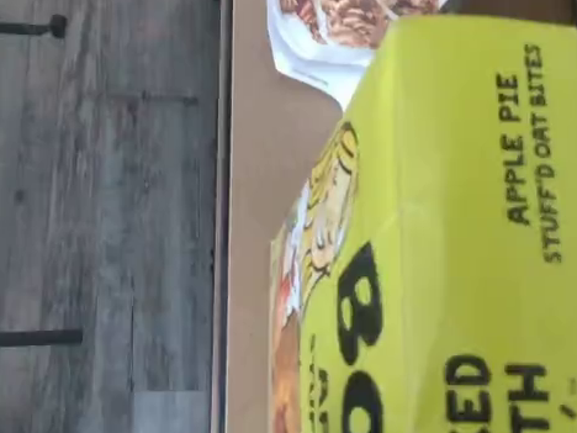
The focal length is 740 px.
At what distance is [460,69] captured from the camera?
13.5 cm

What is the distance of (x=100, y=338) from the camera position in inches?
38.03

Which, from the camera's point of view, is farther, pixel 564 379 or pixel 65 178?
pixel 65 178

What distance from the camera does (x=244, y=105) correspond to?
0.298m

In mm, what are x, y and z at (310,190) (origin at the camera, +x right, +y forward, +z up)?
(6, 206, 7)

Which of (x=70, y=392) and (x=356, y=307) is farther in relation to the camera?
(x=70, y=392)

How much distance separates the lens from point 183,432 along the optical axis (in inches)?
36.95

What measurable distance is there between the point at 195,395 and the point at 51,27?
583 millimetres

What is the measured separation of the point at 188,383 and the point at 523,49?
87.6 centimetres

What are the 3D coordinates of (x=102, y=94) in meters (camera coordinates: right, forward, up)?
(-0.271, 1.081, 0.178)

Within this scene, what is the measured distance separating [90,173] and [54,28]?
0.239 meters

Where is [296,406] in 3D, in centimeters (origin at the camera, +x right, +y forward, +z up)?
(0.2, 18.9, -4.8)

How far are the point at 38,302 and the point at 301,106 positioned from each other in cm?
76.7

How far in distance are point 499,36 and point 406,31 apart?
1.7 centimetres

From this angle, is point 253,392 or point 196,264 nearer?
point 253,392

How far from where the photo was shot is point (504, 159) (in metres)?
0.130

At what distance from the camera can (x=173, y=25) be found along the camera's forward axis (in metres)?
1.131

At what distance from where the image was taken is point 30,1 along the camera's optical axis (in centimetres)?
111.9

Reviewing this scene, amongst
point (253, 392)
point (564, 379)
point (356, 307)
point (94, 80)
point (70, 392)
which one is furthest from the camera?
point (94, 80)

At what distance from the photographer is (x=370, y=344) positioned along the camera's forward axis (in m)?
0.133

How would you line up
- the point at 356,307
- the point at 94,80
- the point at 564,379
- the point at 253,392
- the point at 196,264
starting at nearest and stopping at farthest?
the point at 564,379, the point at 356,307, the point at 253,392, the point at 196,264, the point at 94,80

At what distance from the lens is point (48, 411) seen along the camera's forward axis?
0.929m

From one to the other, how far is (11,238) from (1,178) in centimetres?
9.0
